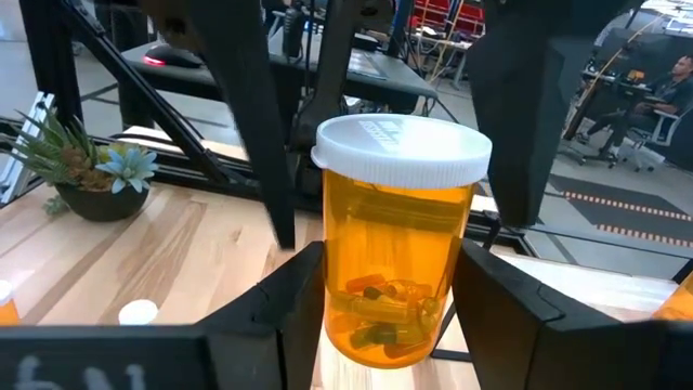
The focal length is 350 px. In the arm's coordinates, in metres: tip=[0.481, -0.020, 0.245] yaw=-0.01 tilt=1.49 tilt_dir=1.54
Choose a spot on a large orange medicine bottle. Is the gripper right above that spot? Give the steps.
Large orange medicine bottle: at (399, 249)
Where the gripper would land: (385, 256)
Error right in the picture: about -0.002 m
Error up in the picture: about -0.018 m
Picture right, in the arm's axes = (cos(yaw), sin(yaw)) = (cos(-0.01), sin(-0.01)) = (1.000, -0.010)
Picture up, in the arm's axes = (-sin(yaw), cos(yaw)) = (0.010, 1.000)
Move = error right * picture right + error up * picture up = -0.002 * (1.000, -0.010) + (-0.018) * (0.010, 1.000) = (-0.002, -0.018) m
New position = tip + move = (0.481, -0.020) + (-0.002, -0.018) = (0.479, -0.038) m
Distance to move = sqrt((-0.002)^2 + (-0.018)^2) = 0.018 m
Lined up (within 0.02 m)? 0.018 < 0.02, so yes
